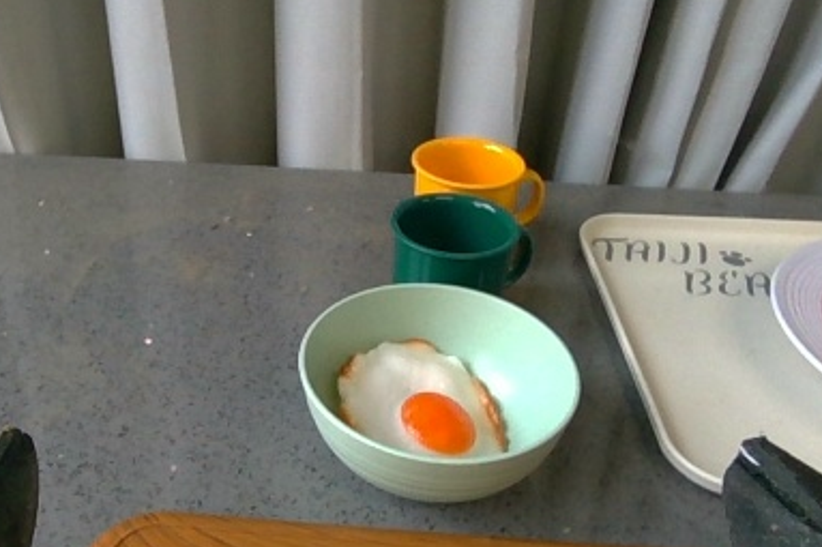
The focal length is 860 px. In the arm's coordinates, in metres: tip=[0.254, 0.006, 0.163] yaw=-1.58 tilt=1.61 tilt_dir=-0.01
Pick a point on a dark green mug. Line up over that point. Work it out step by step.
Dark green mug: pixel (477, 230)
Spot straight below the gripper: below the picture
Gap right in the picture ≈ 0.105 m
Gap up in the picture ≈ 0.397 m
Picture right, in the arm's axes = (cos(yaw), sin(yaw)) = (cos(-1.58), sin(-1.58)) = (-0.009, -1.000)
Picture up, in the arm's axes = (-sin(yaw), cos(yaw)) = (1.000, -0.009)
Move = gap right · picture right + gap up · picture up = 0.105 · (-0.009, -1.000) + 0.397 · (1.000, -0.009) = (0.396, -0.109) m
New position = tip + move = (0.254, 0.006) + (0.396, -0.109) = (0.650, -0.103) m
Distance to move = √(0.396² + (-0.109)²) = 0.411 m
Lined up before the move (within 0.02 m)? 0.411 ≥ 0.02, so no
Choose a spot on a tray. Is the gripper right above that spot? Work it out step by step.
Tray: pixel (720, 374)
Spot straight below the gripper: below the picture
Gap right in the picture ≈ 0.238 m
Gap up in the picture ≈ 0.324 m
Picture right, in the arm's axes = (cos(yaw), sin(yaw)) = (cos(-1.58), sin(-1.58)) = (-0.009, -1.000)
Picture up, in the arm's axes = (-sin(yaw), cos(yaw)) = (1.000, -0.009)
Move = gap right · picture right + gap up · picture up = 0.238 · (-0.009, -1.000) + 0.324 · (1.000, -0.009) = (0.322, -0.241) m
New position = tip + move = (0.254, 0.006) + (0.322, -0.241) = (0.576, -0.235) m
Distance to move = √(0.322² + (-0.241)²) = 0.402 m
Lined up (within 0.02 m)? 0.402 ≥ 0.02, so no
